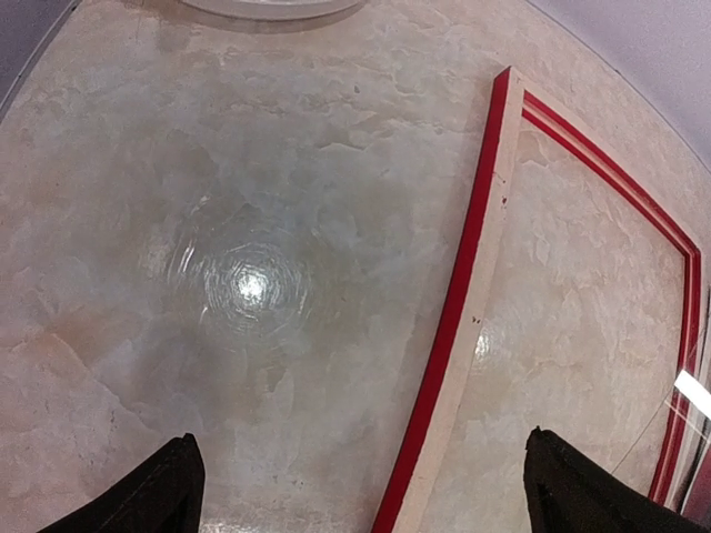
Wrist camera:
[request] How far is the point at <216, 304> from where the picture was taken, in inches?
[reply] about 7.0 in
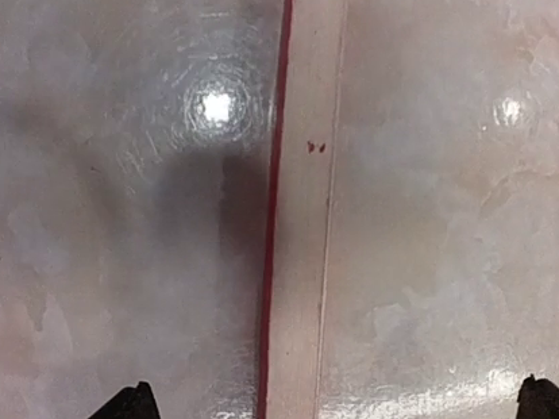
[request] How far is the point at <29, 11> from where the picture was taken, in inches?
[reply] about 5.4 in
